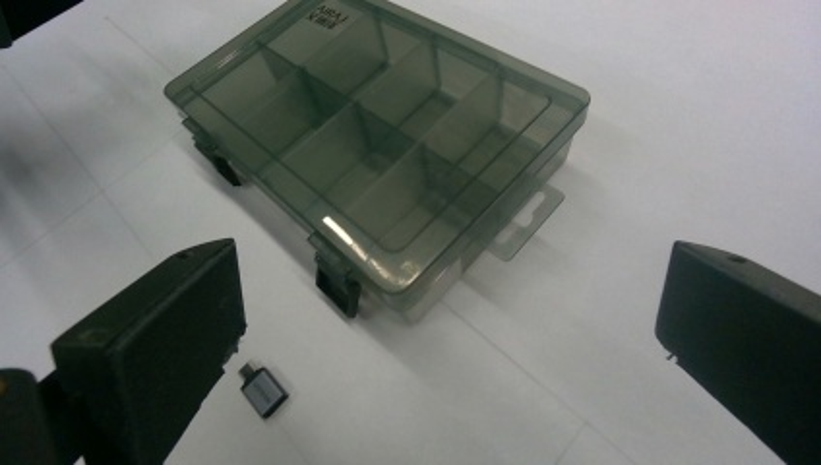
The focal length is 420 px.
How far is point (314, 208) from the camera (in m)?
0.19
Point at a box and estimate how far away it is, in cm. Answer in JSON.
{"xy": [378, 146], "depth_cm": 24.7}
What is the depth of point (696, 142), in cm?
22.8
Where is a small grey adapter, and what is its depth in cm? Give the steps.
Position in the image: (262, 394)
Endpoints: (249, 398), (273, 374)
Apparent size = √((273 − 249)² + (398 − 374)²) = 34 px
Actual size ≈ 1.5 cm
Distance from the camera = focal length × actual size / apparent size = 420 × 1.5 / 34 = 18.5 cm
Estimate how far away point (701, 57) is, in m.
0.26
